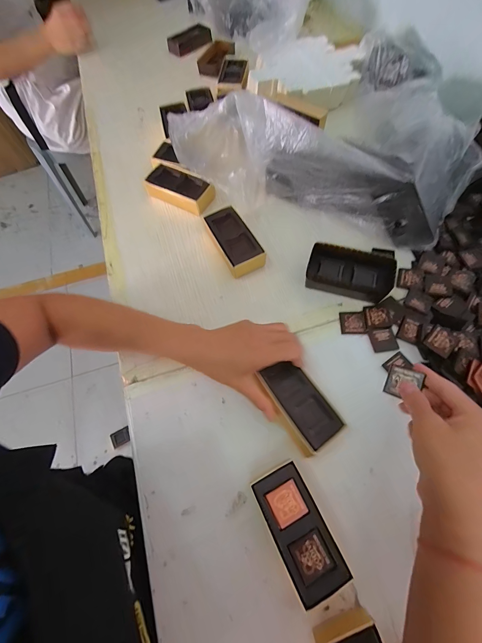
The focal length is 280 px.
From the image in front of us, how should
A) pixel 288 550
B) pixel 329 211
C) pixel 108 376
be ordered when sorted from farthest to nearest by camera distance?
pixel 108 376 > pixel 329 211 > pixel 288 550

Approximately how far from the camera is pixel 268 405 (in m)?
0.331

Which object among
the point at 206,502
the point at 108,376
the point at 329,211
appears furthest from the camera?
the point at 108,376

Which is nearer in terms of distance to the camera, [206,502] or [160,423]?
[206,502]

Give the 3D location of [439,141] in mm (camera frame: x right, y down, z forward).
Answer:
(276, -250, 395)

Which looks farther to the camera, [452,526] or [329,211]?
[329,211]

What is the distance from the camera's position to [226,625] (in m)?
0.281

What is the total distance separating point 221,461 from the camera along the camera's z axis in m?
0.342

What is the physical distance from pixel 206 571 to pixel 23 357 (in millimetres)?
307

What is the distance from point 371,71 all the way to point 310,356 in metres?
0.635

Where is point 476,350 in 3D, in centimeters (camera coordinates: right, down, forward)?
(30.1, 3.7, 36.3)

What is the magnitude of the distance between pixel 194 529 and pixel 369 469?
209 mm

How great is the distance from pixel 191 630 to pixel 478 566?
0.267 m

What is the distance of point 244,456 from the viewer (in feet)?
1.122

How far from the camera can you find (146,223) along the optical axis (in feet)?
1.671

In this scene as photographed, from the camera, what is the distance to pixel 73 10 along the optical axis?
73.1cm

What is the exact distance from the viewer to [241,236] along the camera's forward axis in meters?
0.437

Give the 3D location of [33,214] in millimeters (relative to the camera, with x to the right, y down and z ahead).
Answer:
(-1263, -648, 1725)

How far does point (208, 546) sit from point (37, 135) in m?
1.377

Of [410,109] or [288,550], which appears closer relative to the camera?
[288,550]

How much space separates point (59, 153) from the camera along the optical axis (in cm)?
109.6

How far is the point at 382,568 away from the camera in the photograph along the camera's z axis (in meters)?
0.285

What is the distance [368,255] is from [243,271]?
0.180 m
